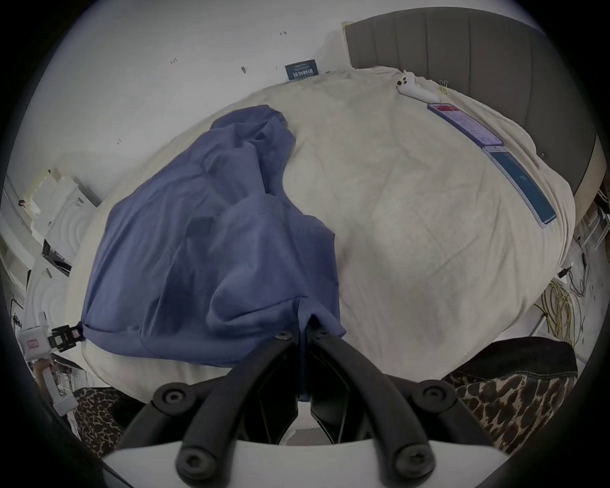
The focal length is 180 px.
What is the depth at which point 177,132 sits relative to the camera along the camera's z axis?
801 millimetres

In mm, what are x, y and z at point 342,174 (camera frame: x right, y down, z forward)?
(41, -77, 186)

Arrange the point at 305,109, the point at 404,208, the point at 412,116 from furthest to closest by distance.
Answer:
the point at 305,109, the point at 412,116, the point at 404,208

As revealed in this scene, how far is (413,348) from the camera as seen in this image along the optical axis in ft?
0.32

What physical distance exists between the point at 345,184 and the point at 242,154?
153 mm

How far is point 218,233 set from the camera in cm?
18.3

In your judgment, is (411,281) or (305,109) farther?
(305,109)

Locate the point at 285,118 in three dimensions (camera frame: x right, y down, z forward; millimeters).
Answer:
(-41, -262, 313)

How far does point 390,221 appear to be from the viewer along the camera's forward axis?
0.14 m

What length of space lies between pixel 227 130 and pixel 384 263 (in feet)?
1.13

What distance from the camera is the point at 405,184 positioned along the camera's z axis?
158 mm

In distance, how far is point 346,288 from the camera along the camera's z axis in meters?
0.13

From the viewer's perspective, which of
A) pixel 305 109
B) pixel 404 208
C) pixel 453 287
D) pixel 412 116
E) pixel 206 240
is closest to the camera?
pixel 453 287

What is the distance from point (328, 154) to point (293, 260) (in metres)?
0.15

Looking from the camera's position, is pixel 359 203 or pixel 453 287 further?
pixel 359 203

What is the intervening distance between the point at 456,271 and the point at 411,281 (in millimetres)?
40

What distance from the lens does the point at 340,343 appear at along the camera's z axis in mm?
76

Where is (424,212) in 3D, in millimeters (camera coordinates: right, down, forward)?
(107, -29, 138)

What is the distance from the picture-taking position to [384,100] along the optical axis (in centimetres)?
27.0

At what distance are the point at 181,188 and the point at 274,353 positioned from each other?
313 millimetres

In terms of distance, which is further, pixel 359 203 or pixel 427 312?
pixel 359 203

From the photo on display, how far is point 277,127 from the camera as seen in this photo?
0.856 feet

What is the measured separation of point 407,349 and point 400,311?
1.15 inches
